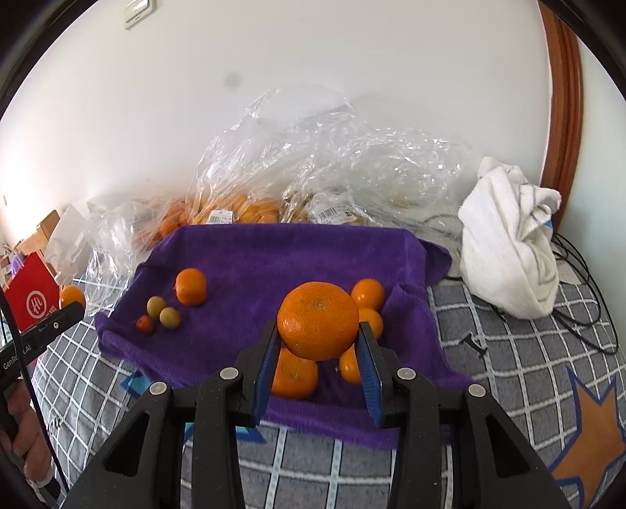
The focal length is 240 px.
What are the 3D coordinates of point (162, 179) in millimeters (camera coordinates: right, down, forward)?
(-336, -189, 420)

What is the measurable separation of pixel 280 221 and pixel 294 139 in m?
0.128

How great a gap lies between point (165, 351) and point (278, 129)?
32.8 cm

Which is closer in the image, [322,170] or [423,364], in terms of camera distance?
[423,364]

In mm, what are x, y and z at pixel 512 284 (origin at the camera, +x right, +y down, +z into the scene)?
(180, 16, 170)

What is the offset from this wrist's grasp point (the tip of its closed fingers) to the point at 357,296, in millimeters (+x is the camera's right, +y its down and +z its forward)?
(34, -10, 86)

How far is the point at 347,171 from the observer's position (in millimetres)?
324

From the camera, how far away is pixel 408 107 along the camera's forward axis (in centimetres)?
30.1

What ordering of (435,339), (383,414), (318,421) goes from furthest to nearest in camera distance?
(435,339)
(318,421)
(383,414)

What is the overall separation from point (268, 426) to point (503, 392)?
0.196m

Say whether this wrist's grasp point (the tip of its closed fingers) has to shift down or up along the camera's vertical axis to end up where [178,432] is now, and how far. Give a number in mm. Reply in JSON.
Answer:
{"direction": "down", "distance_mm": 19}

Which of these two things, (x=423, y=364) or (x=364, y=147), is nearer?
(x=423, y=364)

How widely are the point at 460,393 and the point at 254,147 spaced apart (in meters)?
0.383

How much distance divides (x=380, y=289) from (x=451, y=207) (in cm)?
20.6

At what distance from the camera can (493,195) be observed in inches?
8.41

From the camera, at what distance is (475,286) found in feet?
0.677

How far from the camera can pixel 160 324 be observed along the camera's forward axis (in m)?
0.231

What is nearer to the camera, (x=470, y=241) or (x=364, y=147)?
(x=470, y=241)

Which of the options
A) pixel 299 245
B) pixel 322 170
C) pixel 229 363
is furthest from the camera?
pixel 322 170

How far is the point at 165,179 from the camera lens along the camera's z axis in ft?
1.378

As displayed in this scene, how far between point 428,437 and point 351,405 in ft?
0.415

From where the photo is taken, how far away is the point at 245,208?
0.344 meters

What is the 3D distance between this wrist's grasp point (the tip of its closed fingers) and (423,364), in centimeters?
8.3

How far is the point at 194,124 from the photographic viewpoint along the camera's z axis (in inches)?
13.57

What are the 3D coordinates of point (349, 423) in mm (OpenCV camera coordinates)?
(20, 98, 128)

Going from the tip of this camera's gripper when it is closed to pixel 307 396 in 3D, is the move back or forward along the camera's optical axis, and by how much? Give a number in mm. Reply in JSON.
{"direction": "forward", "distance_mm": 30}

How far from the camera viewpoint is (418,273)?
0.211 metres
